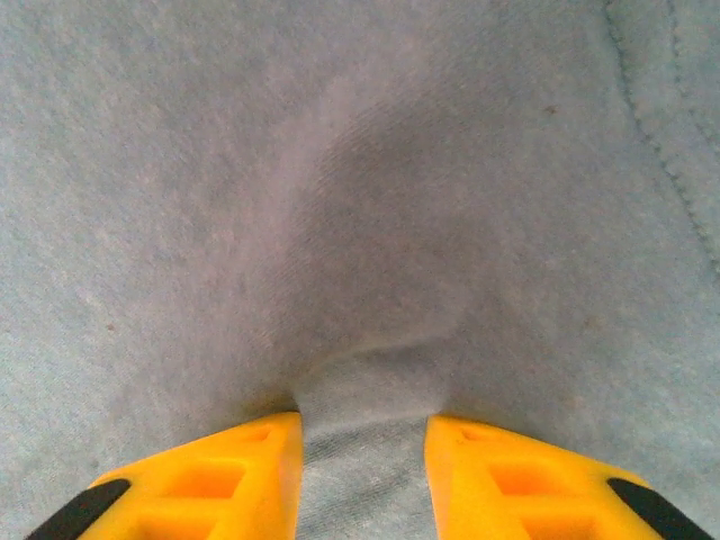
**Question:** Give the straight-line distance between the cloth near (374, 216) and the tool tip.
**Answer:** About 46 millimetres.

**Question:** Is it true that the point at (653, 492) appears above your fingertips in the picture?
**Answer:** No.

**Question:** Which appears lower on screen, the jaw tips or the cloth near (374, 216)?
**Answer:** The jaw tips.

